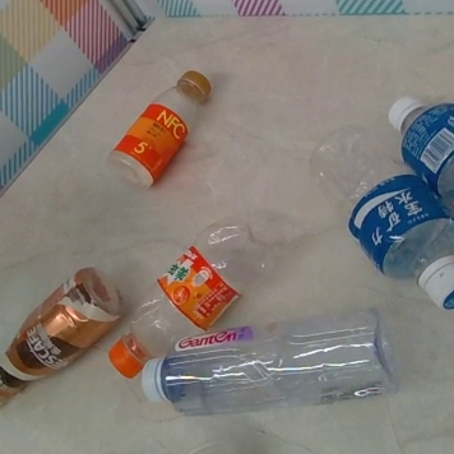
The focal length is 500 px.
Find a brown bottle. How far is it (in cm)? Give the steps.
Position in the image: (84, 307)
Edge pixels: (26, 320), (66, 365)
Size in pixels = sqrt((66 - 26)^2 + (365 - 320)^2) = 60 px
Physical size: about 5.4 cm
Distance from the camera = focal length * physical size / size in pixels = 500 * 5.4 / 60 = 45.0 cm
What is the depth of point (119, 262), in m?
0.528
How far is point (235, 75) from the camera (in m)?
0.647
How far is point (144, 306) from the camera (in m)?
0.402
